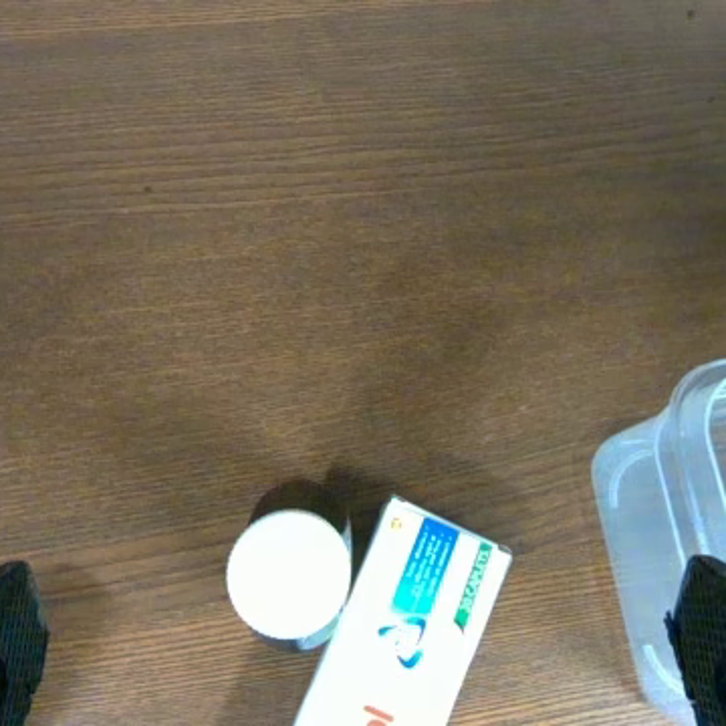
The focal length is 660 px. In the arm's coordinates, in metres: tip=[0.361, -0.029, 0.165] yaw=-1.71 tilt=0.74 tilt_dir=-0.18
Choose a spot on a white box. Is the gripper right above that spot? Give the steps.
White box: at (414, 616)
Where the gripper would land: (349, 580)
Gap right in the image ≈ 0.025 m
Gap up in the image ≈ -0.014 m
Image right, in the arm's axes = (cos(yaw), sin(yaw)) = (cos(-1.71), sin(-1.71)) = (-0.139, -0.990)
Image up, in the arm's axes = (-sin(yaw), cos(yaw)) = (0.990, -0.139)
Move = gap right × image right + gap up × image up = 0.025 × (-0.139, -0.990) + (-0.014) × (0.990, -0.139) = (-0.017, -0.023) m
Target = tip + move = (0.361, -0.029) + (-0.017, -0.023) = (0.344, -0.052) m
Length of the move = √((-0.017)² + (-0.023)²) = 0.029 m
Lined up (within 0.02 m)? 0.029 ≥ 0.02, so no
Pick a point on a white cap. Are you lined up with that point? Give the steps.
White cap: at (289, 557)
Where the gripper would land: (349, 580)
Gap right in the image ≈ -0.014 m
Gap up in the image ≈ 0.006 m
Image right, in the arm's axes = (cos(yaw), sin(yaw)) = (cos(-1.71), sin(-1.71)) = (-0.139, -0.990)
Image up, in the arm's axes = (-sin(yaw), cos(yaw)) = (0.990, -0.139)
Move = gap right × image right + gap up × image up = -0.014 × (-0.139, -0.990) + 0.006 × (0.990, -0.139) = (0.008, 0.013) m
Target = tip + move = (0.361, -0.029) + (0.008, 0.013) = (0.369, -0.016) m
Length of the move = √(0.008² + 0.013²) = 0.015 m
Lined up (within 0.02 m)? 0.015 < 0.02, so yes
